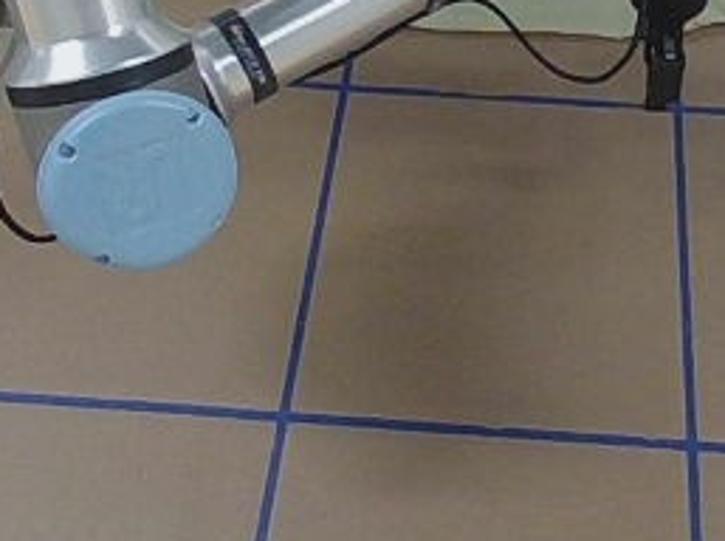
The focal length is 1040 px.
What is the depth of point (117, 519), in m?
0.963
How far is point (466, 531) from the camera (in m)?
0.957
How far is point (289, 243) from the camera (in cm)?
112.9
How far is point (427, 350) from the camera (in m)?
1.060
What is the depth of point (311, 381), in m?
1.039
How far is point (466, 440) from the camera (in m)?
1.005
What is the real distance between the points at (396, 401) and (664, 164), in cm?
40.4
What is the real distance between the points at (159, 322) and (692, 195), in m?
0.589
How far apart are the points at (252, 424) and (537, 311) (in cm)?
30.5
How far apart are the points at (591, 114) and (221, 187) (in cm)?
64.7
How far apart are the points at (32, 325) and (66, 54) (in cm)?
56.3
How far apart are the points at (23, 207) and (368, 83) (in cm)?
40.9
